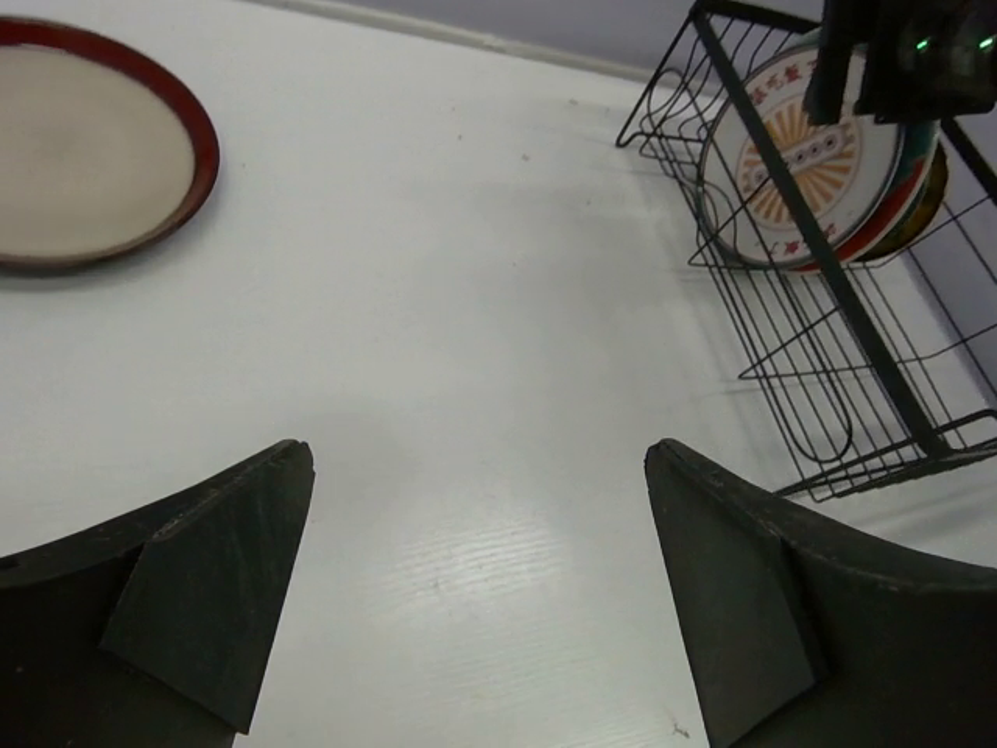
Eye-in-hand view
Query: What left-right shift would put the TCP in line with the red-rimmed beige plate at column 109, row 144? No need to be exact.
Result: Roughly 25 cm left for the red-rimmed beige plate at column 109, row 144.
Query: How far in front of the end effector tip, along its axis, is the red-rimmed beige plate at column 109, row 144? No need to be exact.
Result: I'd say 29 cm.
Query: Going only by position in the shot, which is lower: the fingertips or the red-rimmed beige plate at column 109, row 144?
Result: The fingertips are lower in the shot.
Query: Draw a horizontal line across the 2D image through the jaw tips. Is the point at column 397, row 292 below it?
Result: No.
